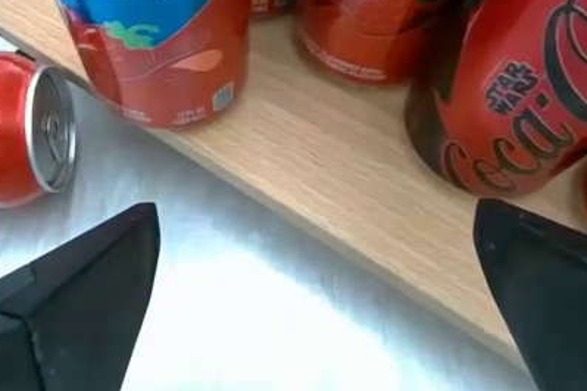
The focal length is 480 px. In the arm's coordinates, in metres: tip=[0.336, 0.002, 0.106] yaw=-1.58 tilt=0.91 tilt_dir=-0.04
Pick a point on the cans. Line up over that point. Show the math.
Cans: pixel (156, 5)
Spot straight below the gripper: (280, 335)
Gap right in the image ≈ -0.042 m
Gap up in the image ≈ 0.061 m
Image right, in the arm's axes = (cos(yaw), sin(yaw)) = (cos(-1.58), sin(-1.58)) = (-0.009, -1.000)
Image up, in the arm's axes = (-sin(yaw), cos(yaw)) = (1.000, -0.009)
Move = gap right × image right + gap up × image up = -0.042 × (-0.009, -1.000) + 0.061 × (1.000, -0.009) = (0.061, 0.041) m
Goal = tip + move = (0.336, 0.002) + (0.061, 0.041) = (0.397, 0.043) m
Length of the move = √(0.061² + 0.041²) = 0.073 m
Lined up before the move (within 0.02 m)? 0.073 ≥ 0.02, so no
